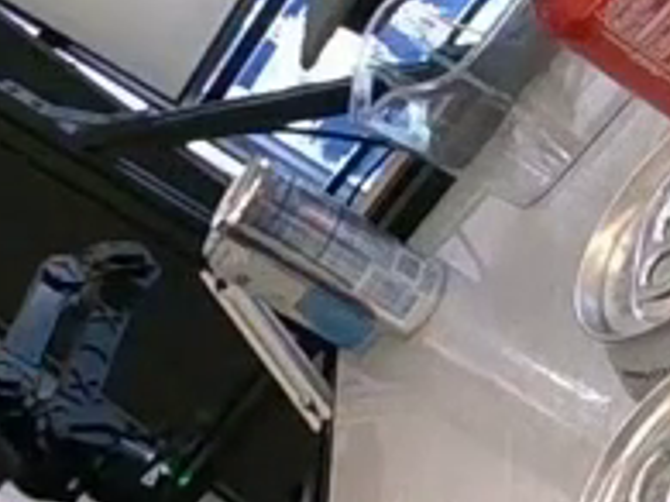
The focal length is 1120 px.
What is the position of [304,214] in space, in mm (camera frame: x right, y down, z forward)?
(-22, -21, 724)

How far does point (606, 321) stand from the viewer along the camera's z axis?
8.72 inches

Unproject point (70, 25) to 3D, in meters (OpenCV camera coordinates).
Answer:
(-0.846, -0.706, 3.558)

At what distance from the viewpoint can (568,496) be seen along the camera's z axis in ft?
1.432

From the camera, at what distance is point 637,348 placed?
0.211m

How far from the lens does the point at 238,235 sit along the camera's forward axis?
71.6cm

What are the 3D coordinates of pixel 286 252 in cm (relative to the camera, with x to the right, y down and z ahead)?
(-3.3, 0.3, 72.0)

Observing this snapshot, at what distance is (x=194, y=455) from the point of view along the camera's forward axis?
39.44 inches

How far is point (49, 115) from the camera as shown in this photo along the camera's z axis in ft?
2.616

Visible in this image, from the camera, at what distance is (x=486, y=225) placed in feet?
2.231

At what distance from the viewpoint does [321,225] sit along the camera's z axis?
727 millimetres

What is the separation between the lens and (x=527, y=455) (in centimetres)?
48.5

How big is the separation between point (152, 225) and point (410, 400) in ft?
0.914

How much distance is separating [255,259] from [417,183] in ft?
0.496
